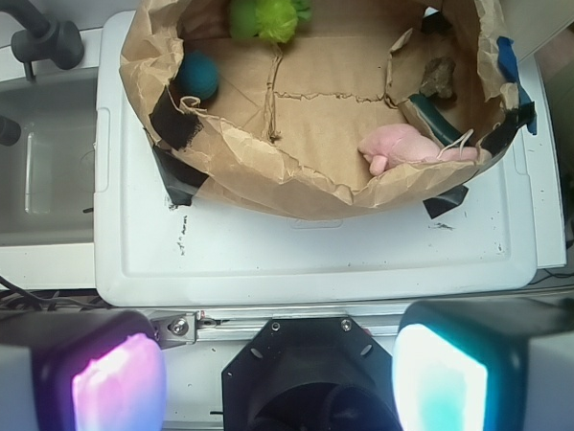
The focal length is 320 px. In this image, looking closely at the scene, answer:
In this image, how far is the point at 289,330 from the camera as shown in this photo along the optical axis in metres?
0.268

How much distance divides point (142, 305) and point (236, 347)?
0.306 ft

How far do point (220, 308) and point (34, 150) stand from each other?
321 mm

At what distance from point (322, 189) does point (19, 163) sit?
0.406m

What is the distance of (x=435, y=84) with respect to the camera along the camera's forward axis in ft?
0.900

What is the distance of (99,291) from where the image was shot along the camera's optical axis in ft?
0.918

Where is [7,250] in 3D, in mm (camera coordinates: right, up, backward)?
(-293, -36, -297)

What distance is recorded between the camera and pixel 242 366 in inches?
10.27

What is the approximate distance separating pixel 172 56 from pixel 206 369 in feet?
0.842

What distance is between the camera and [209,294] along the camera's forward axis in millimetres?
277

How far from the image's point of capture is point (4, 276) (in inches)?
11.58

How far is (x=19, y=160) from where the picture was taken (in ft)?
1.173

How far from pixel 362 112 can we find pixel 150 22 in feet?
0.613

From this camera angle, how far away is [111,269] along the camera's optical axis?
279 millimetres

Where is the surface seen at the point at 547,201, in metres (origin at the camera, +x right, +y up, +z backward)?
(0.245, 0.013, -0.290)

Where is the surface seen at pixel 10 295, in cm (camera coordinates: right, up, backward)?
(-28.7, -8.3, -29.3)

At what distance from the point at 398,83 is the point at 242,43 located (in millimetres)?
150

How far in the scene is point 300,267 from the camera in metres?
0.280
